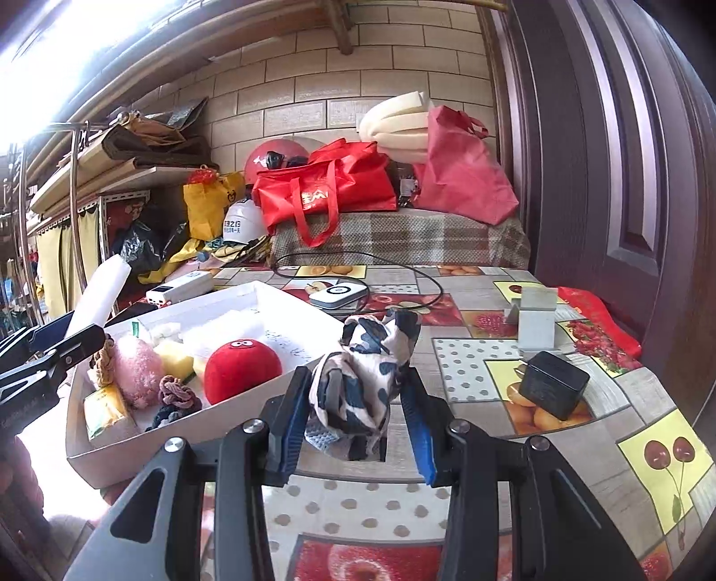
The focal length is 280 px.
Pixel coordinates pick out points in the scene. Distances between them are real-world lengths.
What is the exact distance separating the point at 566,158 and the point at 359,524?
2.914 ft

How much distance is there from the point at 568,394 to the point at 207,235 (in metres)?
1.052

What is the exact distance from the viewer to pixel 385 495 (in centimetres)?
14.8

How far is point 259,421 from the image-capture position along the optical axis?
0.258 feet

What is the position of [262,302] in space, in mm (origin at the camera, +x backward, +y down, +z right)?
(-421, -2, -147)

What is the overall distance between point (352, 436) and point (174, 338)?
1.007 ft

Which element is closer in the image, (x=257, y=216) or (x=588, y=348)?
(x=588, y=348)

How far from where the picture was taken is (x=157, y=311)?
1.069 feet

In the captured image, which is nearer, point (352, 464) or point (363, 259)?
point (352, 464)

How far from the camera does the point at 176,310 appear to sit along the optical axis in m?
0.346

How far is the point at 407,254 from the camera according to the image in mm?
719

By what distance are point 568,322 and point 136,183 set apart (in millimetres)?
1290

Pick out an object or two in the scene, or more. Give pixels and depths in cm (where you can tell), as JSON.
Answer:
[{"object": "crumpled patterned cloth", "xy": [362, 380], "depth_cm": 9.8}, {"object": "red plush ball", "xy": [241, 368], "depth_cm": 18.8}, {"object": "table", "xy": [582, 429]}]

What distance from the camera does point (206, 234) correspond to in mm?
872

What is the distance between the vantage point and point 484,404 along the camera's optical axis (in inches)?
8.76

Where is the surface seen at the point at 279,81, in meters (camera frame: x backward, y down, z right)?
(-0.846, -0.935, -0.317)

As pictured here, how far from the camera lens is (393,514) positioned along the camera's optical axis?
0.439ft
